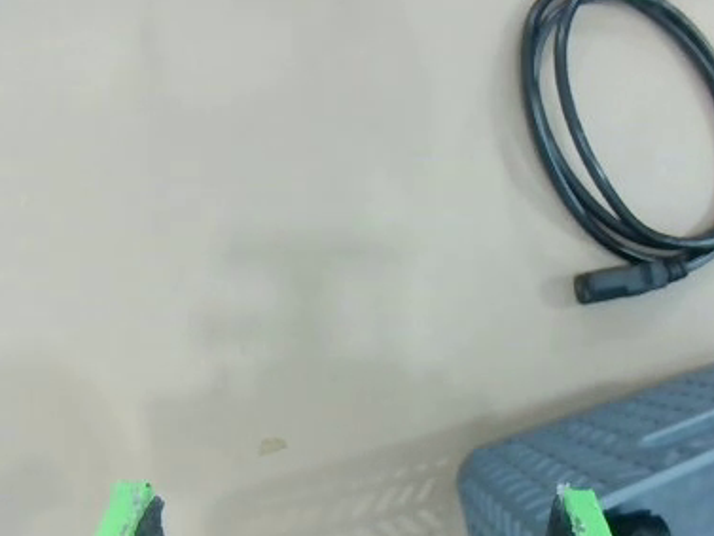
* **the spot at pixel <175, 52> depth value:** 12.3 in
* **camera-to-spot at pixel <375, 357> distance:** 12.6 in
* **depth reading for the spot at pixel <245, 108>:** 12.4 in
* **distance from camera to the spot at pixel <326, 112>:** 12.6 in
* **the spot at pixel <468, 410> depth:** 12.9 in
